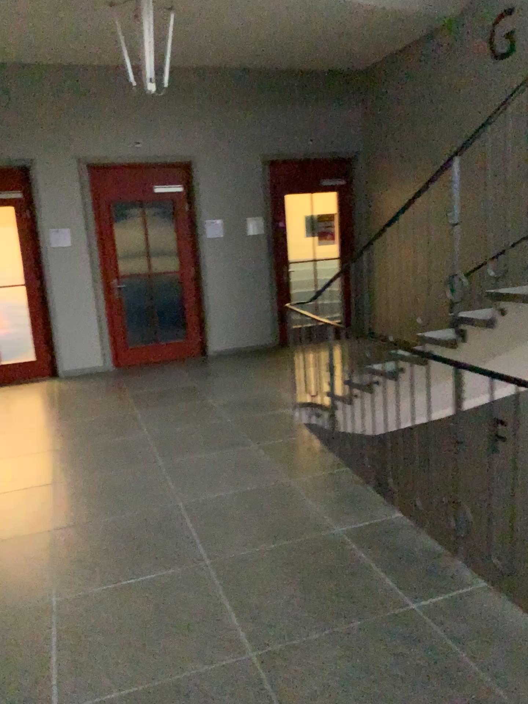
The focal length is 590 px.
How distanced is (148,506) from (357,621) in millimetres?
1504

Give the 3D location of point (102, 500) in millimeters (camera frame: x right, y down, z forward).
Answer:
(-954, 925, 3477)

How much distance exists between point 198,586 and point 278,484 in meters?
1.08

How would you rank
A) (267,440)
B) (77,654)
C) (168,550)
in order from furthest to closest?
(267,440), (168,550), (77,654)

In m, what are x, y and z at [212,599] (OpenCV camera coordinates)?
(-0.21, 1.07, 2.46)

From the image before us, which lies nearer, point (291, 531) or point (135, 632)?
point (135, 632)

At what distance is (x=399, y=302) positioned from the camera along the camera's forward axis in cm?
396

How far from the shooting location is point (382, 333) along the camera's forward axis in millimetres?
4223

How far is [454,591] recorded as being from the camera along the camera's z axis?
2.40 metres

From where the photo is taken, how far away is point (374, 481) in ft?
11.5

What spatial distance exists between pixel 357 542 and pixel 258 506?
65cm

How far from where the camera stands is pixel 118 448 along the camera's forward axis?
14.2 feet

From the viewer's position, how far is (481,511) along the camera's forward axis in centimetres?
249

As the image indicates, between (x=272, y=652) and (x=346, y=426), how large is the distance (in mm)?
2305

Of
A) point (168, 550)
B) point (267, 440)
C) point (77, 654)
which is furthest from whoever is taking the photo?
point (267, 440)

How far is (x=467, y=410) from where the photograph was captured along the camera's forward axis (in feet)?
8.29

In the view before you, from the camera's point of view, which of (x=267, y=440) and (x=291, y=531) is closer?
(x=291, y=531)

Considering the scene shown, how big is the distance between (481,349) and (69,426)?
11.0 ft

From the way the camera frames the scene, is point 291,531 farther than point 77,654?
Yes

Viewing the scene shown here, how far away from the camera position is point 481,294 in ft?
10.8

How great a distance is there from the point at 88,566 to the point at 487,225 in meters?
2.70

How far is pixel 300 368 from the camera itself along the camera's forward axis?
14.9ft

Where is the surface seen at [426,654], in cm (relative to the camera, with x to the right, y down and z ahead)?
(58, 110, 208)
